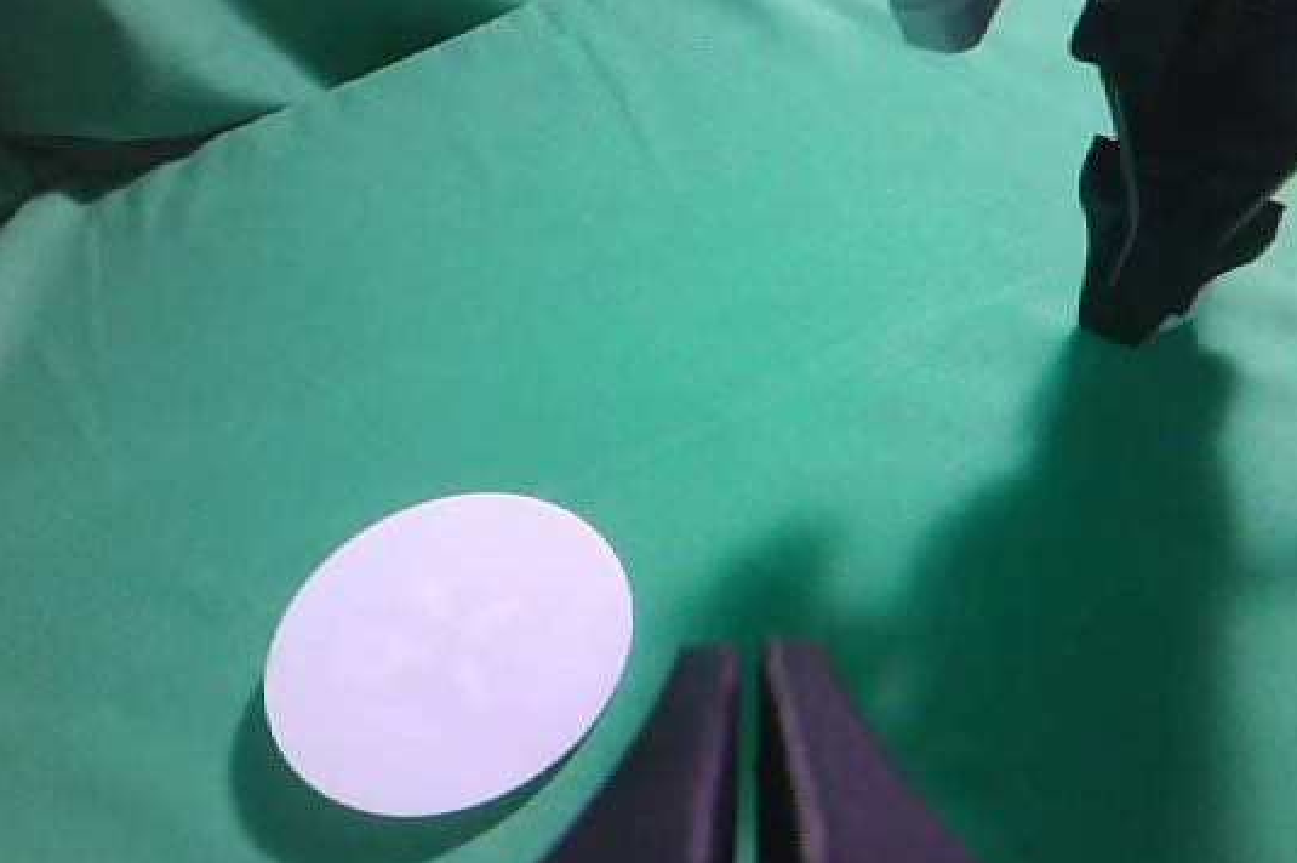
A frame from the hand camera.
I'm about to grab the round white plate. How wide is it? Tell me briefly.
roughly 11.8 cm

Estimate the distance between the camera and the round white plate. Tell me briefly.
38.3 cm or so.

